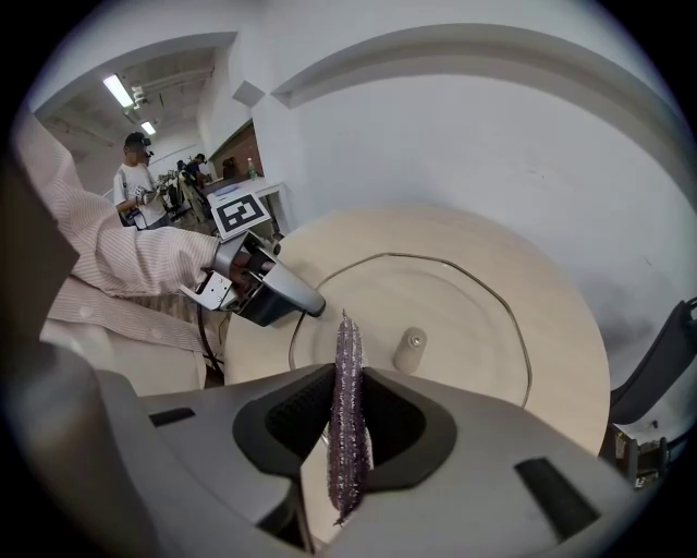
measured depth of the knob seen at x=411, y=349 ... 238 mm
distance from camera to the spot at x=453, y=346 ... 234 mm
the spot at x=369, y=240 depth estimate ... 469 mm
